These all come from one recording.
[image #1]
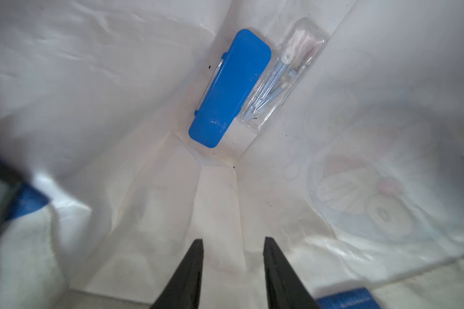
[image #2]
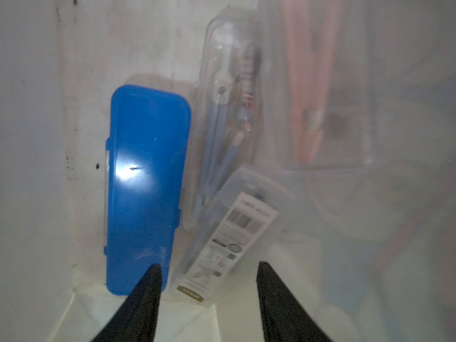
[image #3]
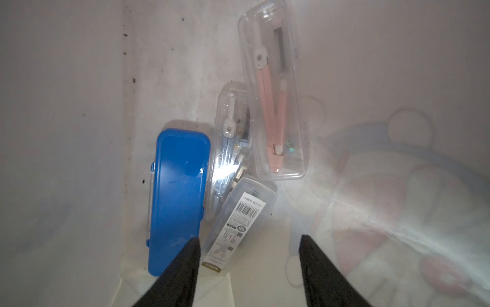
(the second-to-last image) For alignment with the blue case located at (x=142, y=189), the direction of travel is left.
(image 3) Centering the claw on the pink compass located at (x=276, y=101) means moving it 28 millimetres right and 56 millimetres up.
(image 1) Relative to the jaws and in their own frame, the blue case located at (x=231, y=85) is 3 millimetres right, 57 millimetres up and 202 millimetres forward.
